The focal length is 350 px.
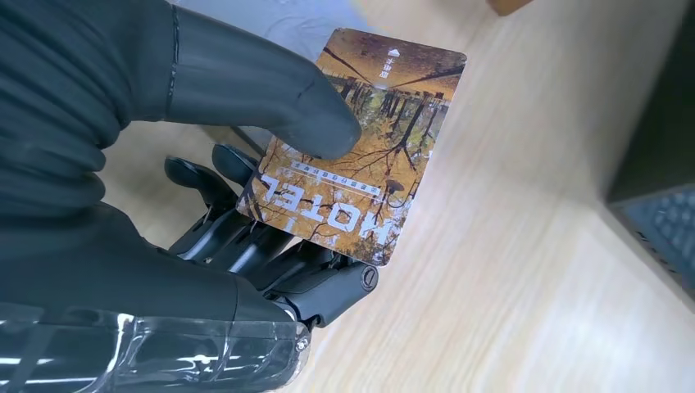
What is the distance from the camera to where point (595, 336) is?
275 mm

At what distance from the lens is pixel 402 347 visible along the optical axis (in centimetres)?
21.3

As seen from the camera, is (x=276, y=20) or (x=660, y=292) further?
(x=660, y=292)

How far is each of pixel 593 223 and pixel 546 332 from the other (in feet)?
0.320

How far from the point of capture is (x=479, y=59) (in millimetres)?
248

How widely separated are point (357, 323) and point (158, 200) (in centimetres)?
12.6

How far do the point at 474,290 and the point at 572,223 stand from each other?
106 mm

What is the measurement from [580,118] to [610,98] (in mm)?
42

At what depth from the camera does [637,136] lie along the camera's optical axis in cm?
29.7

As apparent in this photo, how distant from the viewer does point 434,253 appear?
22.5cm

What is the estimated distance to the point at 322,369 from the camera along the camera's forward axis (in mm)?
194

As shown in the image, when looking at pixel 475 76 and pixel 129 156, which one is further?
pixel 475 76

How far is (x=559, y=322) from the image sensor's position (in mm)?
261

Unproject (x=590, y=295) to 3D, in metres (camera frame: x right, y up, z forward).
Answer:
(0.192, -0.075, 0.275)

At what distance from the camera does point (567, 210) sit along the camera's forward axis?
10.68 inches

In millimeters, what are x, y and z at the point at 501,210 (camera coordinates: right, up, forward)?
(108, -7, 247)

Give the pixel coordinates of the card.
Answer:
[356, 146]
